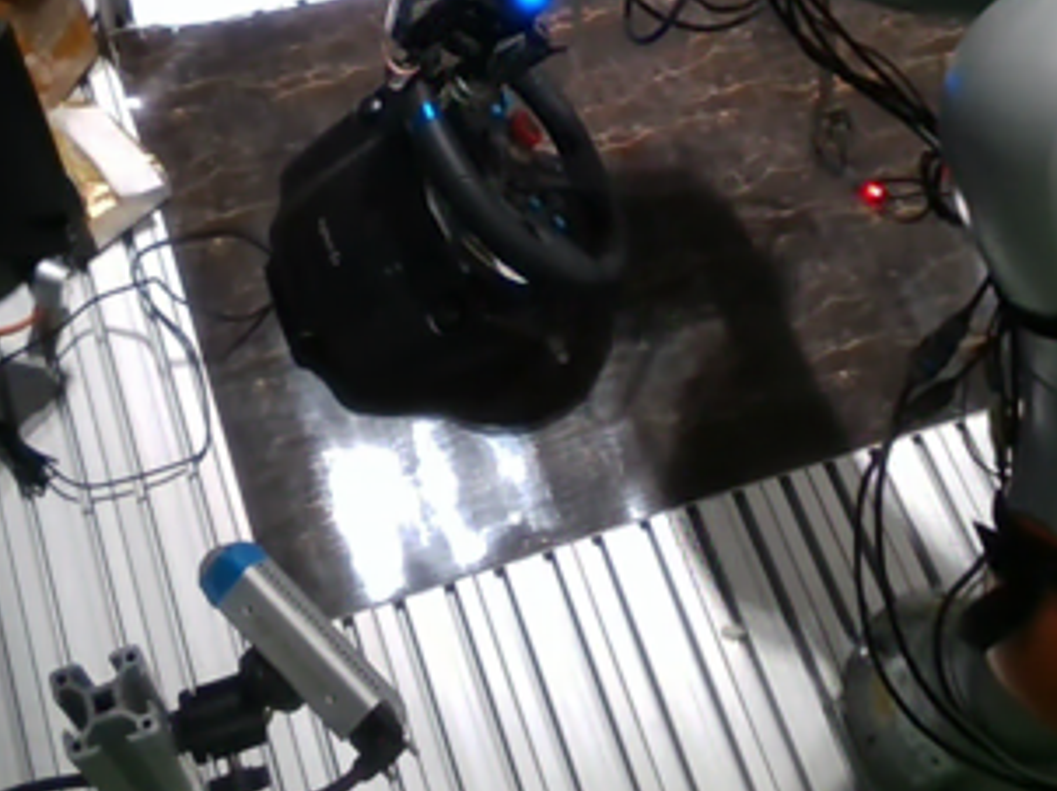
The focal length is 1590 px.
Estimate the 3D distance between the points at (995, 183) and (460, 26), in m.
0.523
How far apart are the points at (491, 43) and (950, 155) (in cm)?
48.7
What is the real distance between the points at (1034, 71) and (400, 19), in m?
0.560
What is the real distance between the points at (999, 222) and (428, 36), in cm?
54.0
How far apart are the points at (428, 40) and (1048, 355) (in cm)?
54.1
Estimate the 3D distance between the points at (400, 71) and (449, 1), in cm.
7.7
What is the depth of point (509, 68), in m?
1.242
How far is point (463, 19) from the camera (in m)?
1.194
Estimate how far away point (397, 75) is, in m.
1.239
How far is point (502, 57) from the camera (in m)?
1.260
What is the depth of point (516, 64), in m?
1.240
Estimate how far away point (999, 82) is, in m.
0.778
